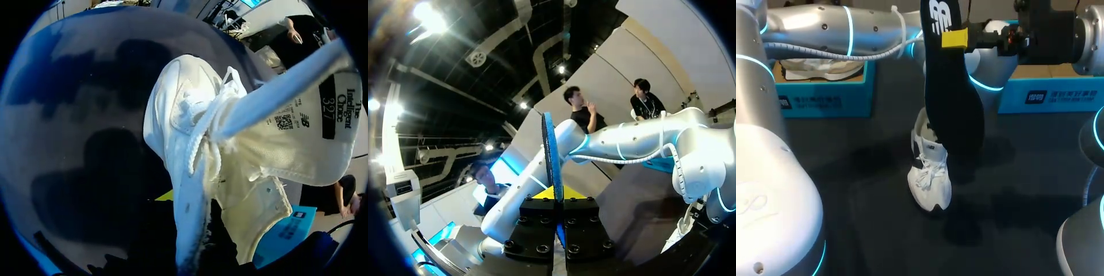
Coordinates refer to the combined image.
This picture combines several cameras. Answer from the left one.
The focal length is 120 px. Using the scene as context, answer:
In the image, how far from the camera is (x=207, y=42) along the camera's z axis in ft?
0.712

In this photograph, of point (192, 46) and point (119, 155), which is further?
point (192, 46)

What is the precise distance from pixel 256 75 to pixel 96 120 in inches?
15.69

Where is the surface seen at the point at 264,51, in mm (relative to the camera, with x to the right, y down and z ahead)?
(732, -805, 677)

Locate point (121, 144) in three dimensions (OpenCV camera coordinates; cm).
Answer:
(-7.0, 0.3, 12.6)

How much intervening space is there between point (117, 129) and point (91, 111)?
45mm

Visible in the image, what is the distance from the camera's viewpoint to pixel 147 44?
156 mm

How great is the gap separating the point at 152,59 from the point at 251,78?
10.35 inches

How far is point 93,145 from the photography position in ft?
0.370

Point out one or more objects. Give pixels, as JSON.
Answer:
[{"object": "laces", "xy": [201, 132]}, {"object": "tongue", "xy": [287, 144]}]

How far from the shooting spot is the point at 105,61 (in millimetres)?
125

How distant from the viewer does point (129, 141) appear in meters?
0.130

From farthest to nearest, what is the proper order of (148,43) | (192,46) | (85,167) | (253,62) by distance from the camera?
1. (253,62)
2. (192,46)
3. (148,43)
4. (85,167)

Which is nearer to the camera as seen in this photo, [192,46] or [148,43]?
[148,43]

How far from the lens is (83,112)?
4.37 inches

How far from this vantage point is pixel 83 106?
11.1cm

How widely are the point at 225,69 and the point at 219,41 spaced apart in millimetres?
118

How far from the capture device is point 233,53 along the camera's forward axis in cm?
25.3
